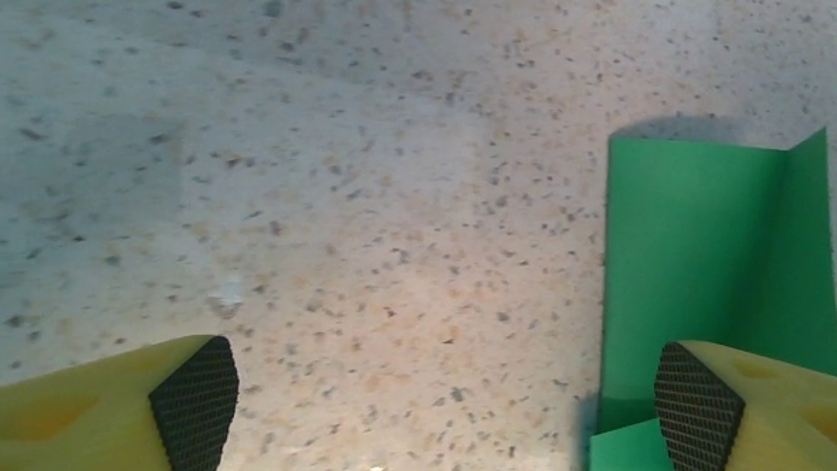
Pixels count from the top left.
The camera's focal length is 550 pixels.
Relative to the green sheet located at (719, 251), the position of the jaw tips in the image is lower.
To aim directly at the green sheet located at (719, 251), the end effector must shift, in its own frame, down.
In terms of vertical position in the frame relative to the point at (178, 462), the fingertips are further up.
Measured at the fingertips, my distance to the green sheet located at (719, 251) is 6.4 in.
